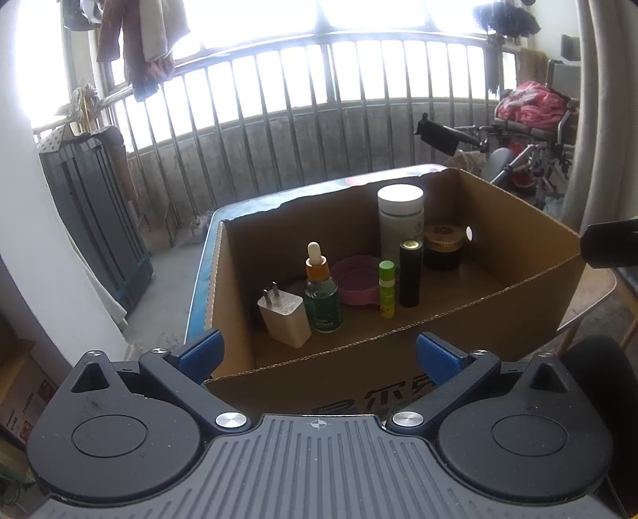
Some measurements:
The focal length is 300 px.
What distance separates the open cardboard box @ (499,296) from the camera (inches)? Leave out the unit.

6.3

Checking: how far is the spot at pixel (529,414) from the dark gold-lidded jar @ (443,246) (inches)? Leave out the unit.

12.1

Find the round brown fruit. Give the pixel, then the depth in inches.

not in the image

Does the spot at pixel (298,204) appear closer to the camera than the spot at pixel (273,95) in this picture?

yes

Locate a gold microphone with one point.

no gold microphone in this image

